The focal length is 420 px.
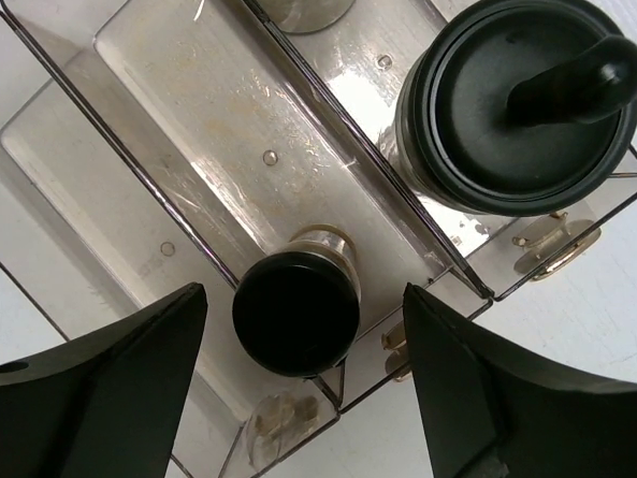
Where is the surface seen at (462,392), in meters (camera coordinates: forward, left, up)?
(0.088, -0.031, -0.033)

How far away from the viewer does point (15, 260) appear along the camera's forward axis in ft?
0.821

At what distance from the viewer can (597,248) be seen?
0.225 m

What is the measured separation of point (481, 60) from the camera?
0.372 feet

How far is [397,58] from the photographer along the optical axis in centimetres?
22.1

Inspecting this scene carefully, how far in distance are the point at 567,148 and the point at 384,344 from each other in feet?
0.411

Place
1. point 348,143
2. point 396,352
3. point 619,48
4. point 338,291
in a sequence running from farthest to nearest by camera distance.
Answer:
point 348,143 > point 396,352 > point 338,291 > point 619,48

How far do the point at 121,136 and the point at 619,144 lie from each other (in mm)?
230

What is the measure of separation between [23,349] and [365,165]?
0.236 meters

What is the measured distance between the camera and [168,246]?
0.794 ft

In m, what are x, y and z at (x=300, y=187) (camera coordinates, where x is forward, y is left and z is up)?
(0.233, 0.010, 0.028)

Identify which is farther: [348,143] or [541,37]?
[348,143]

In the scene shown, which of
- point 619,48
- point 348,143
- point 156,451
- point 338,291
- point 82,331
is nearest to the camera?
point 619,48

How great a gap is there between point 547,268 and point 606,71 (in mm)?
121

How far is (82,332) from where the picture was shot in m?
0.253

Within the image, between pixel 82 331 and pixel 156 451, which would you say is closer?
pixel 156 451

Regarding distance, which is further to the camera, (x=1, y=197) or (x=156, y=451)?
(x=1, y=197)

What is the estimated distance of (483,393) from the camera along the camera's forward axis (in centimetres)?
7.6

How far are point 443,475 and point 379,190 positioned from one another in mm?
154

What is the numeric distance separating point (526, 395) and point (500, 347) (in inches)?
1.15

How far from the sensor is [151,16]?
8.94 inches

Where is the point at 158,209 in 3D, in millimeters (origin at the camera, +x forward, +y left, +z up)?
(240, 91, 16)

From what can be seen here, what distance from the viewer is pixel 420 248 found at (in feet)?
0.762
